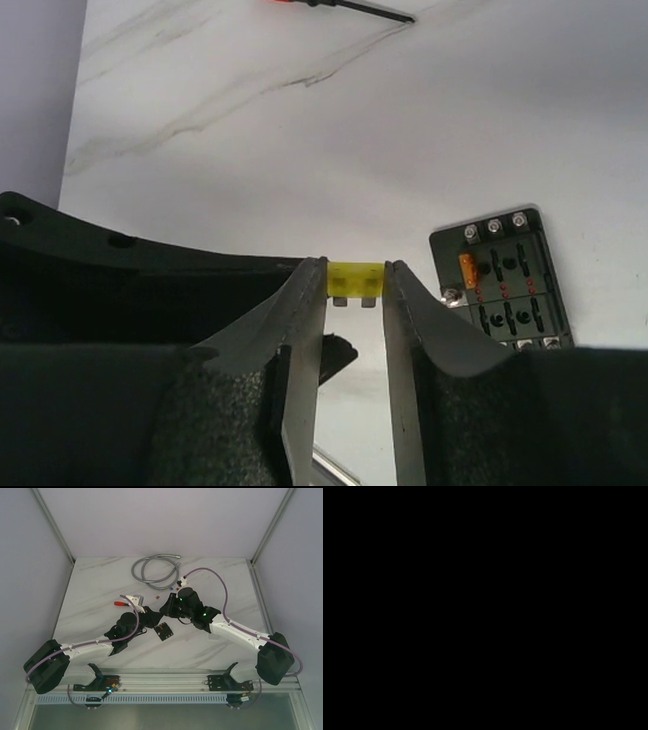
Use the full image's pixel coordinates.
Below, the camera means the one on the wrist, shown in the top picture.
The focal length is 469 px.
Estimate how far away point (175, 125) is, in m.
0.466
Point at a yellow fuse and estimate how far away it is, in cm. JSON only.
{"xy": [354, 279], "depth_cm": 14.9}
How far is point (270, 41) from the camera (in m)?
0.388
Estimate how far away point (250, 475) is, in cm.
5.7
